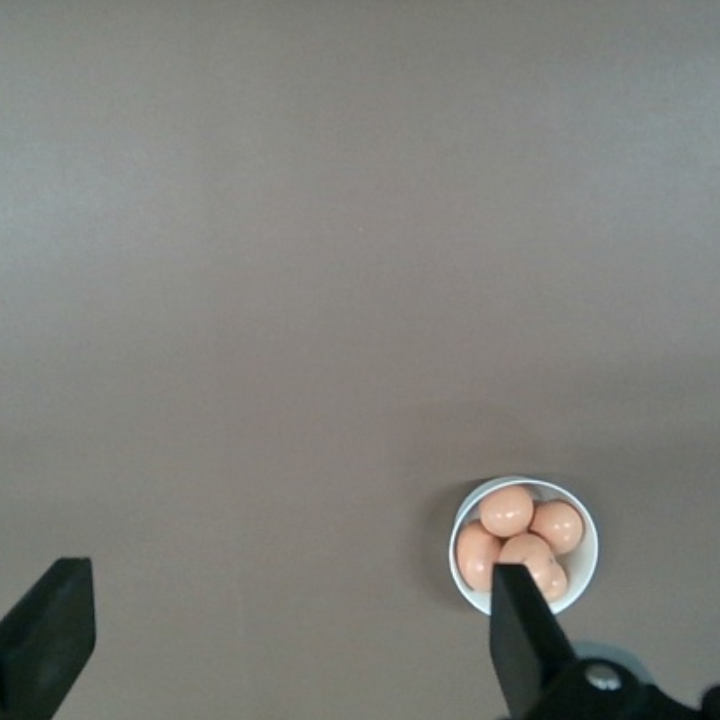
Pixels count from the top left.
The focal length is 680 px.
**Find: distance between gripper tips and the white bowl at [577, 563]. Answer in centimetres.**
roughly 43.9 centimetres

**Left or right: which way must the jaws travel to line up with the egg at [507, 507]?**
right

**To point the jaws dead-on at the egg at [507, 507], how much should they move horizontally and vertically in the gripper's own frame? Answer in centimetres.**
right 14.0 centimetres; down 11.6 centimetres

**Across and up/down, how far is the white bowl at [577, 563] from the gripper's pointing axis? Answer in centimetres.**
right 20.0 centimetres; down 16.7 centimetres

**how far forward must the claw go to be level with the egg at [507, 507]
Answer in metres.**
roughly 0.343 metres

